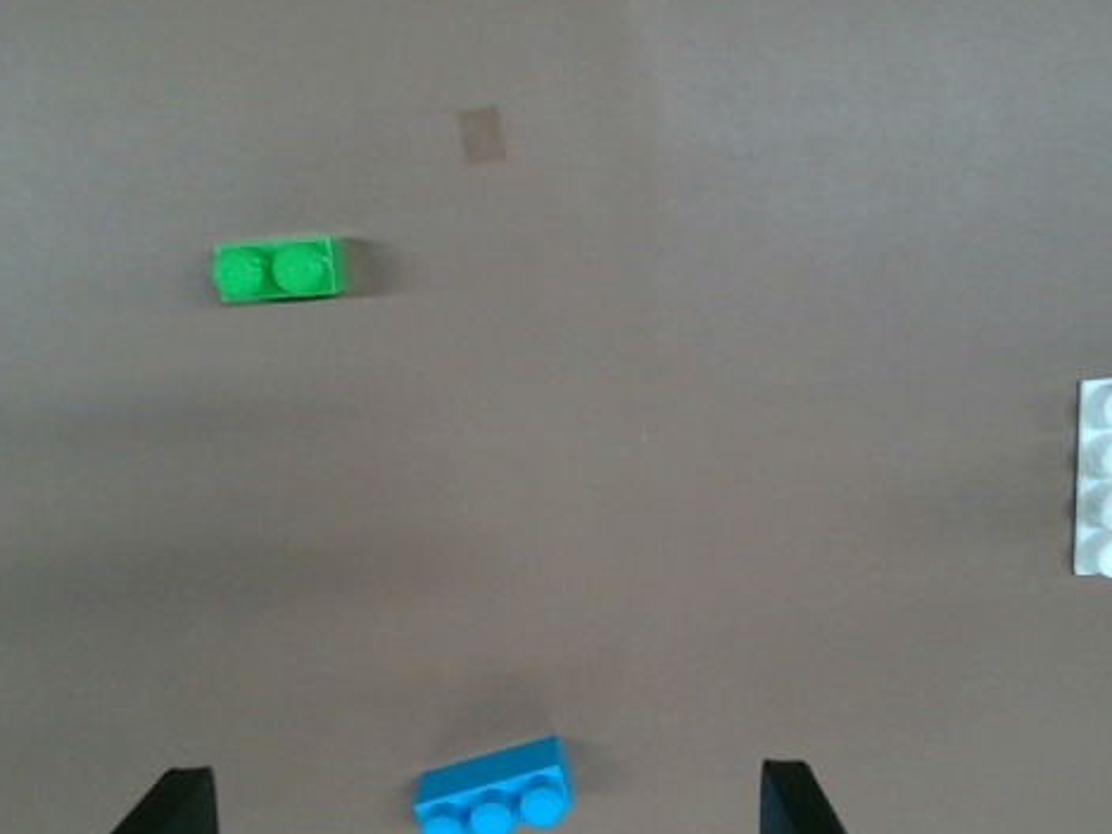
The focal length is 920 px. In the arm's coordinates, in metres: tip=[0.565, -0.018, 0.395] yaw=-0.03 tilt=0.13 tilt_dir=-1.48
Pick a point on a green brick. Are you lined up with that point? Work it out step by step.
Green brick: pixel (262, 269)
Where the gripper would land: (523, 396)
Error right in the image ≈ -0.138 m
Error up in the image ≈ 0.080 m
Image right, in the arm's axes = (cos(yaw), sin(yaw)) = (cos(-0.03), sin(-0.03)) = (1.000, -0.030)
Image up, in the arm's axes = (-sin(yaw), cos(yaw)) = (0.030, 1.000)
Move = error right × image right + error up × image up = -0.138 × (1.000, -0.030) + 0.080 × (0.030, 1.000) = (-0.136, 0.084) m
Target = tip + move = (0.565, -0.018) + (-0.136, 0.084) = (0.429, 0.066) m
Length of the move = √((-0.136)² + 0.084²) = 0.160 m
Lined up (within 0.02 m)? 0.160 ≥ 0.02, so no
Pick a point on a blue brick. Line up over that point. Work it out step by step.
Blue brick: pixel (478, 797)
Where the gripper would land: (523, 396)
Error right in the image ≈ -0.035 m
Error up in the image ≈ -0.248 m
Image right, in the arm's axes = (cos(yaw), sin(yaw)) = (cos(-0.03), sin(-0.03)) = (1.000, -0.030)
Image up, in the arm's axes = (-sin(yaw), cos(yaw)) = (0.030, 1.000)
Move = error right × image right + error up × image up = -0.035 × (1.000, -0.030) + (-0.248) × (0.030, 1.000) = (-0.042, -0.247) m
Target = tip + move = (0.565, -0.018) + (-0.042, -0.247) = (0.523, -0.265) m
Length of the move = √((-0.042)² + (-0.247)²) = 0.251 m
Already lined up (within 0.02 m)? 0.251 ≥ 0.02, so no
